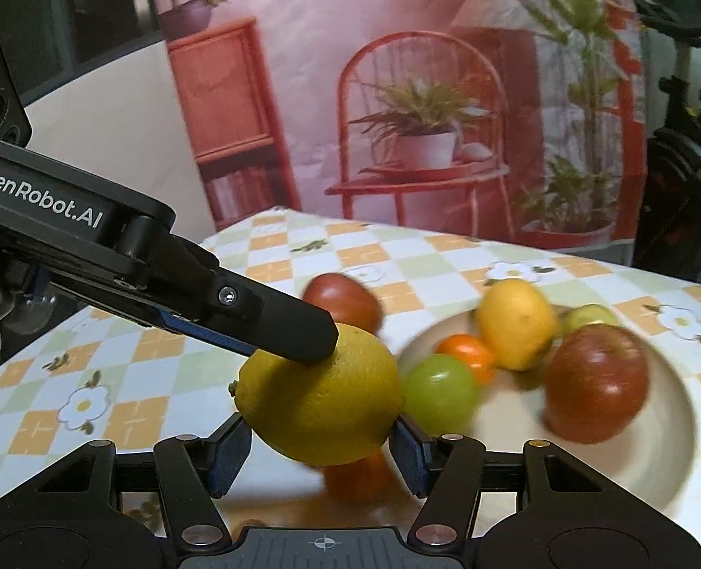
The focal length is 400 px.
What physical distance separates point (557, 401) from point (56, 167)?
0.226m

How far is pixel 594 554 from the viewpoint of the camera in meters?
0.042

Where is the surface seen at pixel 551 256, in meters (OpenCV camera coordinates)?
(0.225, -0.035, 0.405)

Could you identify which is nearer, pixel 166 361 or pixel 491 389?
pixel 491 389

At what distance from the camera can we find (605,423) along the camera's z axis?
155mm

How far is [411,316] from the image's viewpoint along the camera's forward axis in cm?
33.6

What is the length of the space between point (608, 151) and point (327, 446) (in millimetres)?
1166

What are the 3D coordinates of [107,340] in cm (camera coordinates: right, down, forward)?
(-26.1, 5.6, 36.9)

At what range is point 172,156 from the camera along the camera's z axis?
1.098 meters

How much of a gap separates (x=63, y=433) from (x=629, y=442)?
40.9 cm

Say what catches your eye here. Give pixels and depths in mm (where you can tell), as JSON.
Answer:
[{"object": "plate", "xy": [674, 464]}, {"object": "red apple", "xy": [597, 381], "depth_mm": 161}, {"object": "mandarin", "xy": [466, 349], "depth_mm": 228}]

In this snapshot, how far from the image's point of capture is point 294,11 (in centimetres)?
70.6

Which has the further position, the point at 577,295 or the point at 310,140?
the point at 310,140

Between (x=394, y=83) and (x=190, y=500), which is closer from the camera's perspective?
(x=190, y=500)

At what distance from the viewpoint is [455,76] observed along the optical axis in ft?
2.654

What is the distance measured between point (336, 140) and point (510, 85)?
45.2 centimetres

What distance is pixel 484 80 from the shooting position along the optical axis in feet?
2.681

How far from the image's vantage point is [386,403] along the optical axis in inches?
4.90
